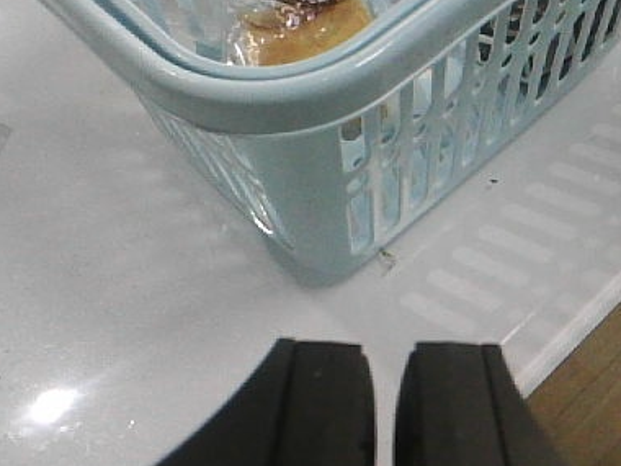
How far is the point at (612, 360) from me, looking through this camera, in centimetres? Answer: 119.4 cm
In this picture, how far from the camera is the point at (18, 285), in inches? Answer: 17.8 in
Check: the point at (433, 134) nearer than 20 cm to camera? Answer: nope
